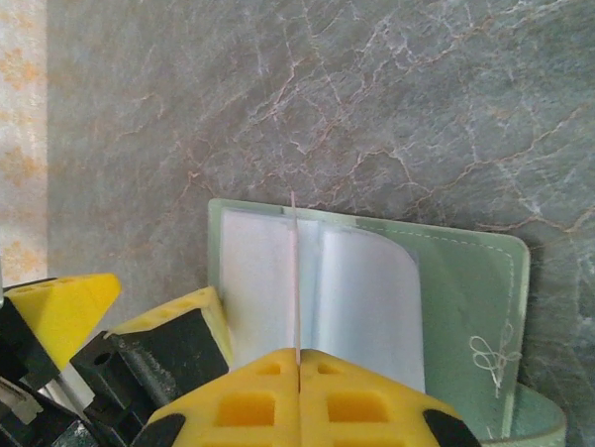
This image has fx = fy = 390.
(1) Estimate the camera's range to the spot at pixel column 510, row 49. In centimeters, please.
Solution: About 10.9 centimeters.
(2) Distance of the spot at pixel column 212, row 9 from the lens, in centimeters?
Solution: 22.7 centimeters from the camera.
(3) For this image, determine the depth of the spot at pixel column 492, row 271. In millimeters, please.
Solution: The camera is 114 millimeters from the spot at pixel column 492, row 271.
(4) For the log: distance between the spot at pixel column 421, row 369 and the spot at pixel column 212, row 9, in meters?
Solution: ~0.221 meters
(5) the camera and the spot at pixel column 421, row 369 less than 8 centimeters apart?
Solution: no
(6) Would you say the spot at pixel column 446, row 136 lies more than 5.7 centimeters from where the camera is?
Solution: yes
